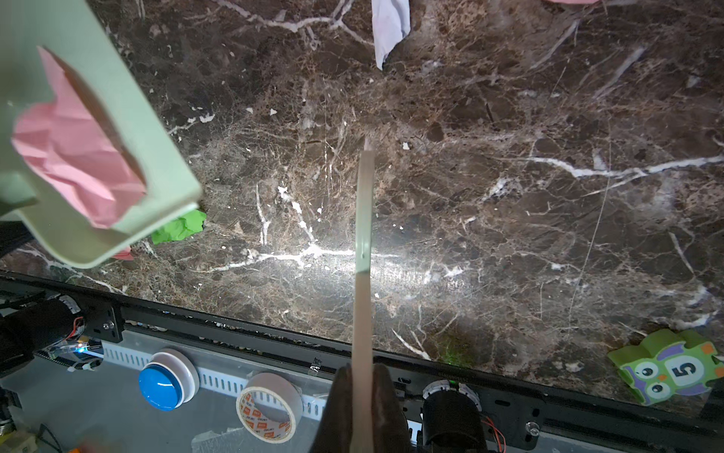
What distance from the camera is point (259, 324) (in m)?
0.355

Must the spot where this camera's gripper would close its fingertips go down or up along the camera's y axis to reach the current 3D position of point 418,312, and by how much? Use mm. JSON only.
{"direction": "down", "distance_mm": 33}

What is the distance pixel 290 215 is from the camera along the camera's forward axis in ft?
0.995

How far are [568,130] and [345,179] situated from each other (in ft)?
0.684

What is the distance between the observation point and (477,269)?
0.883 feet

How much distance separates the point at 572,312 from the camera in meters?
0.258

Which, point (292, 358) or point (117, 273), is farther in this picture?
point (117, 273)

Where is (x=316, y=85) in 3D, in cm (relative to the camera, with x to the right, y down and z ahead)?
(-4.3, -14.4, 26.2)

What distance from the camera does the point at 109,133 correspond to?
5.17 inches

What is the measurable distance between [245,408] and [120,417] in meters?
0.320

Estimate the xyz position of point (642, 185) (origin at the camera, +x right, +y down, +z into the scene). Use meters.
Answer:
(0.246, -0.041, 0.221)

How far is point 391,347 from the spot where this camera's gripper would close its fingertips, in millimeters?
238

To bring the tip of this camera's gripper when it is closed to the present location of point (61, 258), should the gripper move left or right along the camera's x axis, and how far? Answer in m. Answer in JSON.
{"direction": "left", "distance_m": 0.184}

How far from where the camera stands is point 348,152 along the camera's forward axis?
0.271 m

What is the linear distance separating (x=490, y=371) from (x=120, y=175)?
0.364 m

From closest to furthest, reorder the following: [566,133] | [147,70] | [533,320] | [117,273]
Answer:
[566,133] < [533,320] < [147,70] < [117,273]

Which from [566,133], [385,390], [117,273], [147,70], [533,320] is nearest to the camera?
[385,390]

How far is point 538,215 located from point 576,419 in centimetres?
21.7

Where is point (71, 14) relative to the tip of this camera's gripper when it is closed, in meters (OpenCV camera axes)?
(-0.133, -0.148, 0.025)

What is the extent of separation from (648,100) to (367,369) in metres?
0.300

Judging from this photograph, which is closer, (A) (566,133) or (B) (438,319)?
(A) (566,133)

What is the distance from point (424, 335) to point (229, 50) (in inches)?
14.48

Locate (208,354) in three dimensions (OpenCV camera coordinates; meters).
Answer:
(-0.226, 0.167, 0.383)

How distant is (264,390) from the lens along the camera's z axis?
1.111ft

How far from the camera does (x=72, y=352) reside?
0.443m

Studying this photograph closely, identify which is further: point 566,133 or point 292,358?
point 292,358

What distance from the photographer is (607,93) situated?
21.2 centimetres
